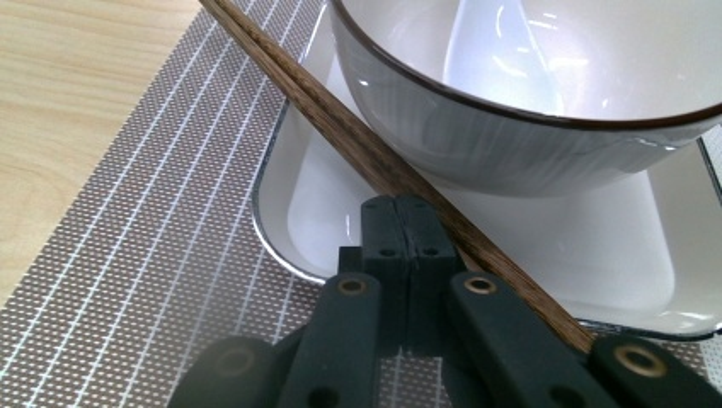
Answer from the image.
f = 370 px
**Question:** At which pixel can you see a white dish, and how far away, in metres?
**Answer:** (542, 238), 0.130m

**Question:** How far away does the bowl @ (419, 126) sit from the point where this was shot? I need it in metres. Digits only.
**Answer:** 0.088

**Question:** Find out if the surface at (545, 104) is farther than 0.09m from the camera
Yes or no?
**Answer:** yes

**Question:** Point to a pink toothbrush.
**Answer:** not found

